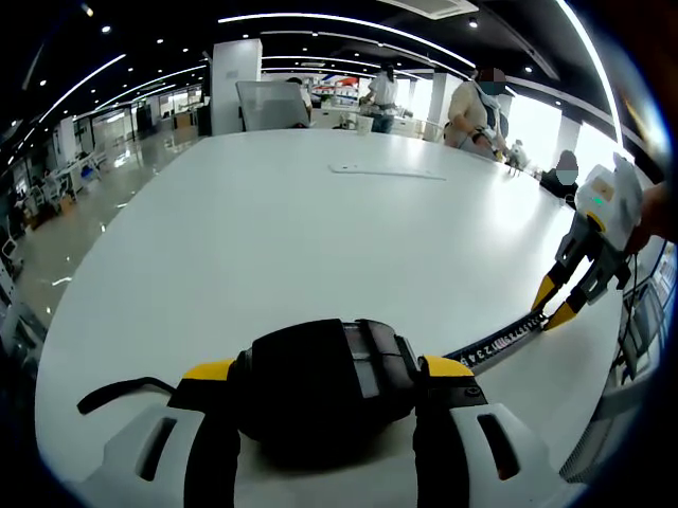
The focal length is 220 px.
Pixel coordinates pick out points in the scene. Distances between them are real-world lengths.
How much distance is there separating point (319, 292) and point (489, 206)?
0.473 m

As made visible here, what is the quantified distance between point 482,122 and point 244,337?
163.2cm

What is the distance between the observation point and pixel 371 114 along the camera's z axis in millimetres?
2203

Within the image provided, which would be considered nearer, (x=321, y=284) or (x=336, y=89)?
(x=321, y=284)

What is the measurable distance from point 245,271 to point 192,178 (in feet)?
1.167

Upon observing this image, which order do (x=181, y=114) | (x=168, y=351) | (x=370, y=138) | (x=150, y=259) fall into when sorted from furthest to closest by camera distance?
1. (x=181, y=114)
2. (x=370, y=138)
3. (x=150, y=259)
4. (x=168, y=351)

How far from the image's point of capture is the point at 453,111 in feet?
3.509

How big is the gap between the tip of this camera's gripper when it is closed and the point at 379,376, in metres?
0.055

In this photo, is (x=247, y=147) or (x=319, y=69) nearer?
(x=247, y=147)

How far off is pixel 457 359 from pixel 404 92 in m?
6.527

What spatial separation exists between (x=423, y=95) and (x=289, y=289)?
20.534ft

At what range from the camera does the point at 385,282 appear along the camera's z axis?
22.0 cm

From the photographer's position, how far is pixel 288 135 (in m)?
0.772

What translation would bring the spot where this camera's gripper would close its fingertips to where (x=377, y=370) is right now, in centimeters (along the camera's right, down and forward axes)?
(1.0, -2.2, -4.9)

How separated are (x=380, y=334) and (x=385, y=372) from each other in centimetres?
1.5

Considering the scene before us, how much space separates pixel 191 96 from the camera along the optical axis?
2.976 metres

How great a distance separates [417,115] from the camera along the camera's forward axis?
4.573m

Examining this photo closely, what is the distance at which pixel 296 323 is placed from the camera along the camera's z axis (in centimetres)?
17.4

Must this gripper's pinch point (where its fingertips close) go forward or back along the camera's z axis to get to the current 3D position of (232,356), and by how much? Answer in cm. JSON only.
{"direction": "forward", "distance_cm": 2.9}

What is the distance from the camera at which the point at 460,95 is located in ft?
3.302

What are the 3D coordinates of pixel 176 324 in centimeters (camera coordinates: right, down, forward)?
(-13.8, 5.7, 15.3)

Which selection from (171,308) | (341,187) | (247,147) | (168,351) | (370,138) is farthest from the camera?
(370,138)

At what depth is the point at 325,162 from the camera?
50.3 cm

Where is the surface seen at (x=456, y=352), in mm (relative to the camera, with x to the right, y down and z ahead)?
(95, 74, 147)

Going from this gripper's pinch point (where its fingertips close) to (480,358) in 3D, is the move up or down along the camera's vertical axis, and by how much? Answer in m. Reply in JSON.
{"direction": "down", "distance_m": 0.023}

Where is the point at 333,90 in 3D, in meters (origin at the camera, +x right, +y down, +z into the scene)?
(-0.048, -4.097, 4.316)

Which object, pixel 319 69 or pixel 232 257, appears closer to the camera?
pixel 232 257
